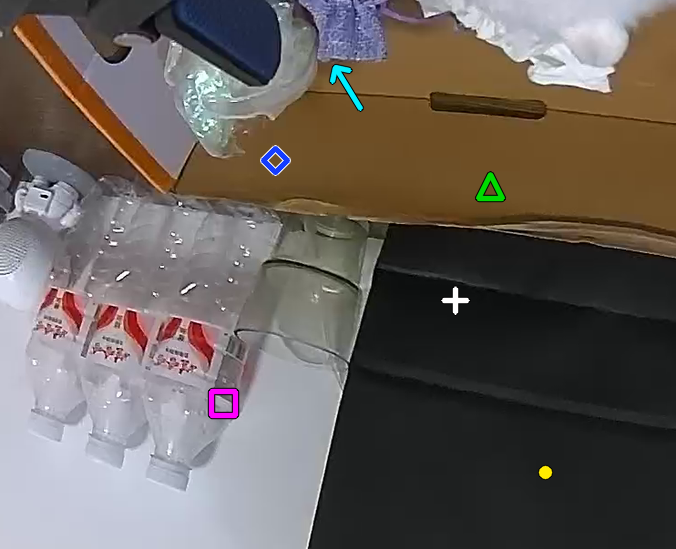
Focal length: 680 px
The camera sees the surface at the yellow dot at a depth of fourteen inches.
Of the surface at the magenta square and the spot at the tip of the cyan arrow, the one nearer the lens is the spot at the tip of the cyan arrow.
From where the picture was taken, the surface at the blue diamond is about fourteen inches away.
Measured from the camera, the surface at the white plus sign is fifteen inches away.
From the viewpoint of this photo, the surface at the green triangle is twelve inches away.
